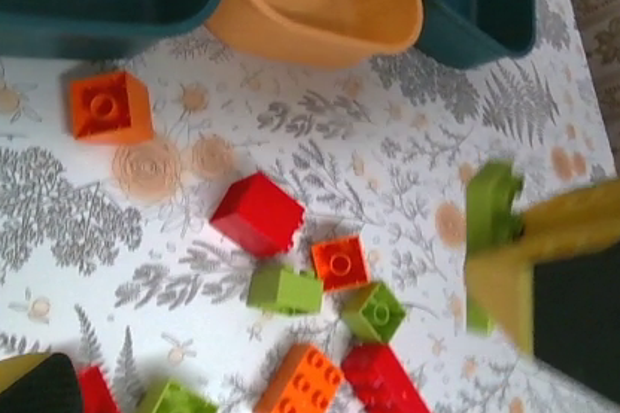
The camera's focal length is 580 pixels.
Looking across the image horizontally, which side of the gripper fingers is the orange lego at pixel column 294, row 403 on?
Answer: left
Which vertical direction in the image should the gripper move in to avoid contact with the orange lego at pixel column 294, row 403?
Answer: up
